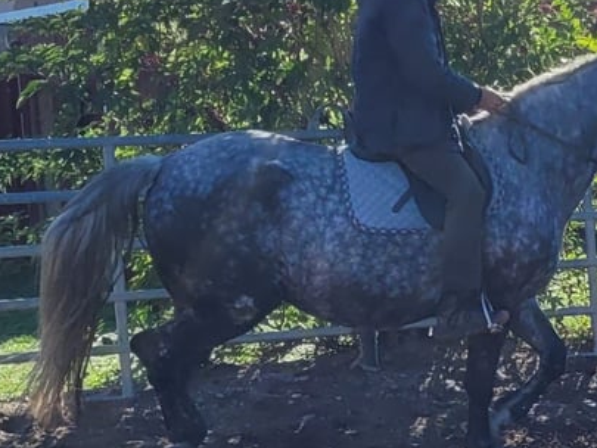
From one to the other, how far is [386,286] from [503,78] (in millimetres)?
2818

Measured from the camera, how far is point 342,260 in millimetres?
4892

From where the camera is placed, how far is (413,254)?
4896mm

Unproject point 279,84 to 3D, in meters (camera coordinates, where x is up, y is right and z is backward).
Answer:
(0.96, -0.13, -7.50)

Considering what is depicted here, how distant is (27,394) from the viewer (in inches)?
207

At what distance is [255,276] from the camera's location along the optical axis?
5021 mm

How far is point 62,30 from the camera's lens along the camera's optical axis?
780cm

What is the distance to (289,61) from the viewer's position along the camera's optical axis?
295 inches

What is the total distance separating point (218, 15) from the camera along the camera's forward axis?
278 inches

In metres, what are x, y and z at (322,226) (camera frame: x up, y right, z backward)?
(-0.01, 0.11, -4.91)

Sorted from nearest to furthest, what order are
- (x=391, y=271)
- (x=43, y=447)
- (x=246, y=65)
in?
(x=391, y=271) → (x=43, y=447) → (x=246, y=65)

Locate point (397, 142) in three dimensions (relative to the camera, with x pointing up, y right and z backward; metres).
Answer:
(0.36, 0.43, -4.72)

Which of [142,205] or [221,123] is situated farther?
[221,123]

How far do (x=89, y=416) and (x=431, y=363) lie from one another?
2311 millimetres

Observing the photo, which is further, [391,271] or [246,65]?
[246,65]

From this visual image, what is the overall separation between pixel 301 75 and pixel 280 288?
8.75 ft

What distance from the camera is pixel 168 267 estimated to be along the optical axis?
5165 mm

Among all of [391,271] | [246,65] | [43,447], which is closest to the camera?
[391,271]

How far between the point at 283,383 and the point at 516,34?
2.81 meters

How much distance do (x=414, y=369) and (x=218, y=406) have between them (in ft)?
4.71

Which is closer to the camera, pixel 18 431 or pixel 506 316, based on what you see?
pixel 506 316

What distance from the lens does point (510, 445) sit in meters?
5.56

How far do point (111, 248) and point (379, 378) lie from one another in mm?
2514
